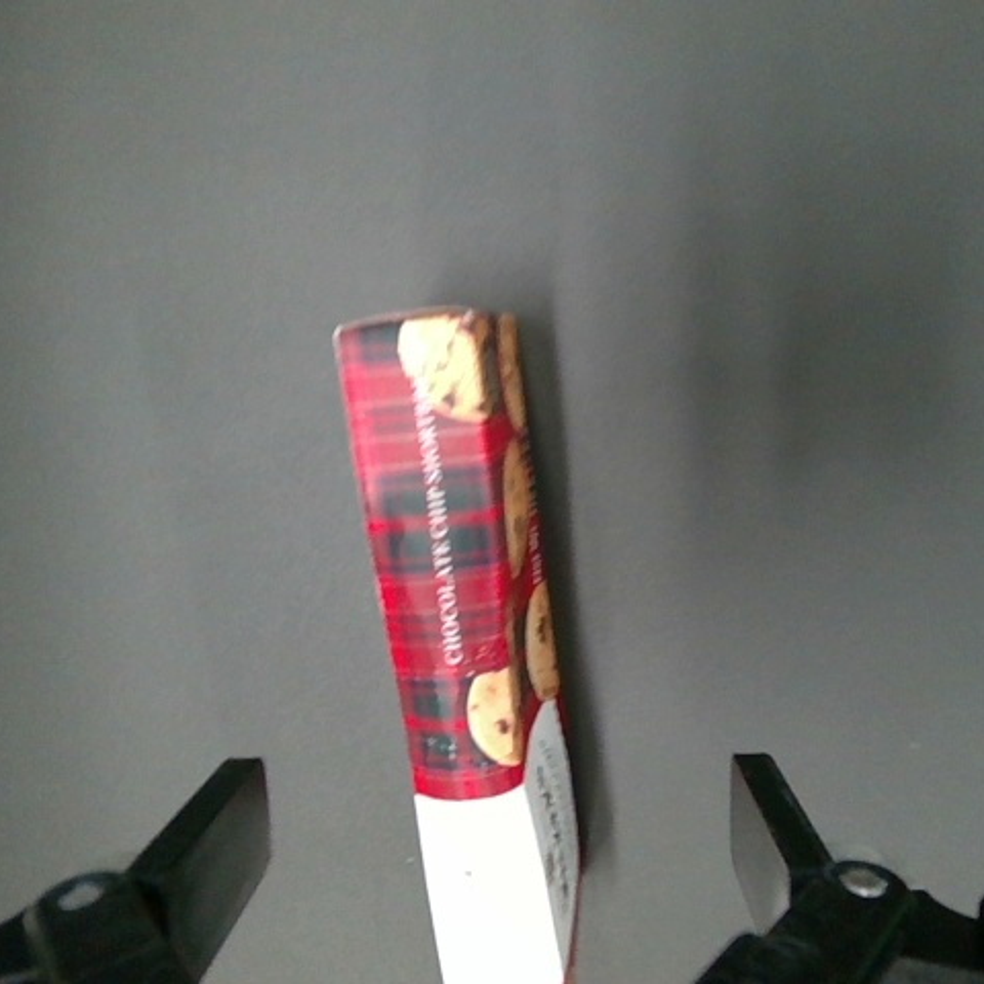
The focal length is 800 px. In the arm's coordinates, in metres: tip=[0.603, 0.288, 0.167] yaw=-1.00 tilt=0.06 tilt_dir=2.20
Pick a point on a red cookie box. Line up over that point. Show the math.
Red cookie box: at (470, 616)
Where the gripper would land: (537, 586)
Error right in the image ≈ -0.016 m
Error up in the image ≈ 0.007 m, after correcting for the viewing angle (in raw pixels, the point is below the landing spot)
Image right, in the arm's axes = (cos(yaw), sin(yaw)) = (cos(-1.00), sin(-1.00)) = (0.540, -0.841)
Image up, in the arm's axes = (-sin(yaw), cos(yaw)) = (0.841, 0.540)
Move = error right × image right + error up × image up = -0.016 × (0.540, -0.841) + 0.007 × (0.841, 0.540) = (-0.003, 0.017) m
New position = tip + move = (0.603, 0.288) + (-0.003, 0.017) = (0.600, 0.305) m
Distance to move = √((-0.003)² + 0.017²) = 0.017 m
Already lined up (within 0.02 m)? 0.017 < 0.02, so yes
